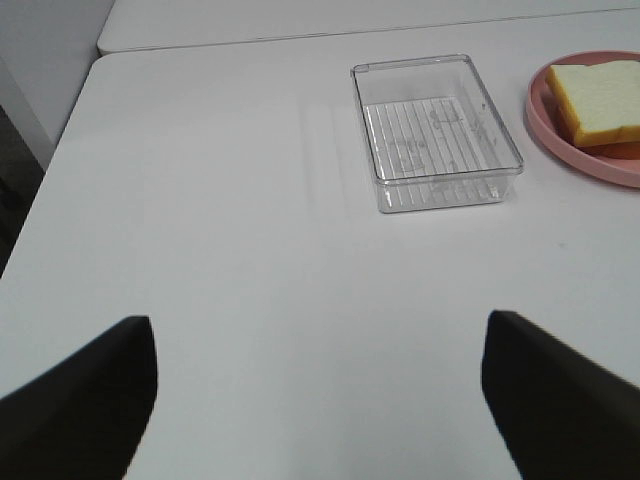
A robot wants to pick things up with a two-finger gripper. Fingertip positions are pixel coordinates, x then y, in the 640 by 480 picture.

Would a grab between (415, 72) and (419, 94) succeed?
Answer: Yes

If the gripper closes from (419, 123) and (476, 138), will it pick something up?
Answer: No

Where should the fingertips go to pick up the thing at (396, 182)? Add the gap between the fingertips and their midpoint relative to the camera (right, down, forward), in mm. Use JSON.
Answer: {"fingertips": [[465, 143], [527, 158]], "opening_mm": 61, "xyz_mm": [178, -68, 498]}

